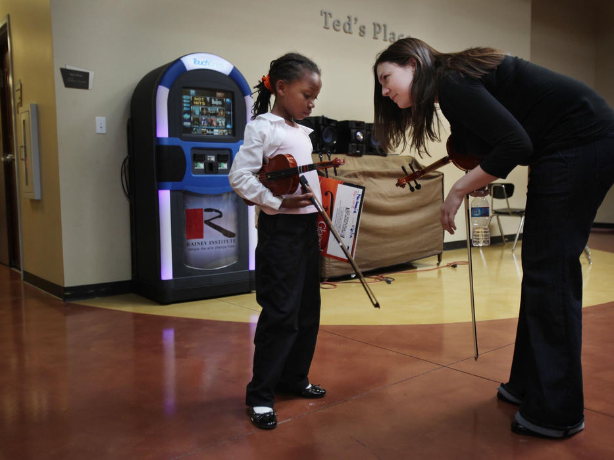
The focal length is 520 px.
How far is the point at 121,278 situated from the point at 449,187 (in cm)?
388

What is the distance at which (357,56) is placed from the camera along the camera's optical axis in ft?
17.6

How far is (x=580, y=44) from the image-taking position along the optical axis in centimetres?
877

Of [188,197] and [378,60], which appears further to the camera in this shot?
[188,197]

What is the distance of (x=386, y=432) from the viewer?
66.1 inches

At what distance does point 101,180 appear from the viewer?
3.87 meters

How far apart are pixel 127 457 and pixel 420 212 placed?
386cm

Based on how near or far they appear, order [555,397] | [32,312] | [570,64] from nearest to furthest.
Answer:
1. [555,397]
2. [32,312]
3. [570,64]

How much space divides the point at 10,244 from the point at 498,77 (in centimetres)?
517

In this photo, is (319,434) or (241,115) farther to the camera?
(241,115)

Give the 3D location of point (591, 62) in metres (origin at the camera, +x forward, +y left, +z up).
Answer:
(9.03, -5.06, 2.97)

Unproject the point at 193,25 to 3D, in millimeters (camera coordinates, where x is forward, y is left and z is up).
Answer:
(4162, 914, 1648)

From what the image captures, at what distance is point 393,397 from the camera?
1.96m

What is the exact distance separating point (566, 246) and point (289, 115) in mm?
1027

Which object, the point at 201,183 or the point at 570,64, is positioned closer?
the point at 201,183

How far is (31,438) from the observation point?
1682 millimetres

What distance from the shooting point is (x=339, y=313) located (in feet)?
10.7

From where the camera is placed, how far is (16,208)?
5.12 meters

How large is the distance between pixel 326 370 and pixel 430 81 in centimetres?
131

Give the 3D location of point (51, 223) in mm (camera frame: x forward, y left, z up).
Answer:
(3890, 1905, 51)

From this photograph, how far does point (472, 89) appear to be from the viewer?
1.49 meters

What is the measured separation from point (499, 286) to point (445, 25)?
11.5ft

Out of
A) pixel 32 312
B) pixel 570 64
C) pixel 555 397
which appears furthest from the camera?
pixel 570 64
